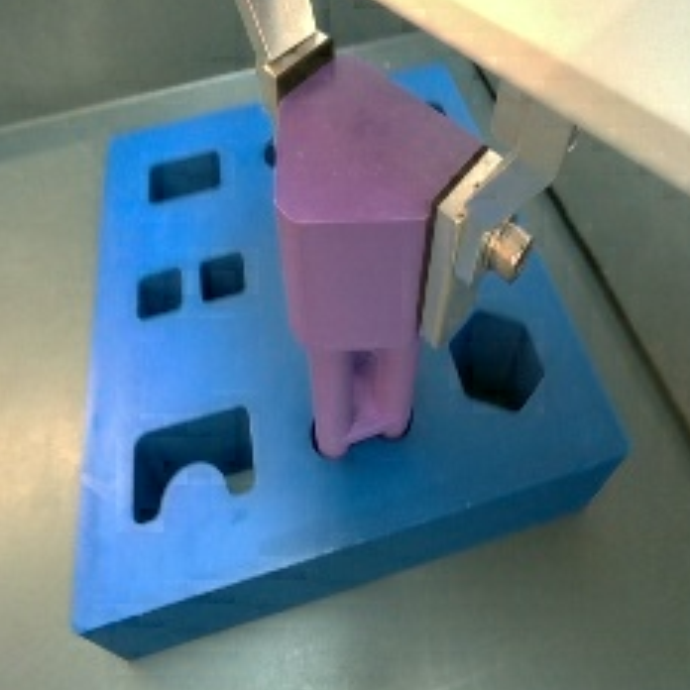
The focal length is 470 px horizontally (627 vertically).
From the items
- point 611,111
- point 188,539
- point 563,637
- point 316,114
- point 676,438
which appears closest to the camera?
point 611,111

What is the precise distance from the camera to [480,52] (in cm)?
7.7

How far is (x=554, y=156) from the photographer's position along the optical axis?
3.62 inches

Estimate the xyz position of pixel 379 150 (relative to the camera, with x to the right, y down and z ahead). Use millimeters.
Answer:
(9, -38, 121)

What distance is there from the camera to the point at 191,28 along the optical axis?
1.277 ft

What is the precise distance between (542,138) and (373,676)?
179 millimetres

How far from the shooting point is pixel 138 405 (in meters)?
0.21

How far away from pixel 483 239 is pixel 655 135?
0.151 ft

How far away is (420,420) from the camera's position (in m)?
0.20

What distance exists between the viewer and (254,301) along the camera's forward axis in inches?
9.09

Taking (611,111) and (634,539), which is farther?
(634,539)

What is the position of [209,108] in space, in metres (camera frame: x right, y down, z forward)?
(-0.115, -0.151, 0.393)

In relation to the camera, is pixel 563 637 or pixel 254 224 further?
pixel 254 224

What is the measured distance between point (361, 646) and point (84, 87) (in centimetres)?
40.0

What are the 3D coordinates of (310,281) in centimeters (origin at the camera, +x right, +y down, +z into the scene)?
(-0.9, -1.2, 12.1)

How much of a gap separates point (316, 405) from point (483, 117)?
0.28 m

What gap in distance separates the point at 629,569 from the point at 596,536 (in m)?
0.02

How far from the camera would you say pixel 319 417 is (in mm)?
176

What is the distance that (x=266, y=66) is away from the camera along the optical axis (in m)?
0.13

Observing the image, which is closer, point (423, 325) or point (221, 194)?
point (423, 325)

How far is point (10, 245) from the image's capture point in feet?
1.08

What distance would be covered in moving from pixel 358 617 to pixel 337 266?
0.471ft

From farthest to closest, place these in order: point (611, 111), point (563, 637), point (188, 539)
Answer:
point (563, 637) > point (188, 539) > point (611, 111)
